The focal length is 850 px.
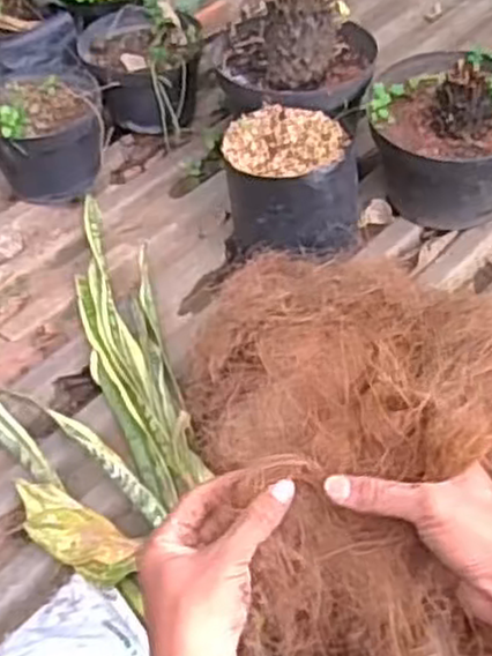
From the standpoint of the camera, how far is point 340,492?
503 millimetres

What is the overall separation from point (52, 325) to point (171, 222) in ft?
0.70

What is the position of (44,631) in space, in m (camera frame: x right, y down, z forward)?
(-0.165, 0.249, 0.730)

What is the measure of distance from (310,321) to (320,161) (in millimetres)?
237

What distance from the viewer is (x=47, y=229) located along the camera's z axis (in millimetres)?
1120

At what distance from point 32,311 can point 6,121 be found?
0.23 meters

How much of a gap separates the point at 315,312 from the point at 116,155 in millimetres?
502

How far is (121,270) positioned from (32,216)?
0.553ft

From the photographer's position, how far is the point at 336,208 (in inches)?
37.88

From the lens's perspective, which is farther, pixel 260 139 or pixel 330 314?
pixel 260 139

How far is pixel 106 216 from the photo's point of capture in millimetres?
1146

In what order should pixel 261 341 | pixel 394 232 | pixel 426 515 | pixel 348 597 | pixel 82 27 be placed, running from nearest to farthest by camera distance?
pixel 426 515 < pixel 348 597 < pixel 261 341 < pixel 394 232 < pixel 82 27

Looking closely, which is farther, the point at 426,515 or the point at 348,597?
the point at 348,597

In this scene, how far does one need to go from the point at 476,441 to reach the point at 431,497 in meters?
0.04

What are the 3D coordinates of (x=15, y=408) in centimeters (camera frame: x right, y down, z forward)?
(-24.6, 8.5, 94.2)

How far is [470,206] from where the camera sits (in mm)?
1028

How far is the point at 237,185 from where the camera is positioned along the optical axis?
98.7cm

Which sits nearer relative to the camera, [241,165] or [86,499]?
[86,499]

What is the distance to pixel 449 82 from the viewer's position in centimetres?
98.2

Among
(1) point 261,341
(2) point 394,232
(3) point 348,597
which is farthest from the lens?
(2) point 394,232

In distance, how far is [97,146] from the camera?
1.10 meters

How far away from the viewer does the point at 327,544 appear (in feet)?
1.72

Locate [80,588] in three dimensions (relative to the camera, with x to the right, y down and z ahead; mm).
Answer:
(-145, 229, 777)
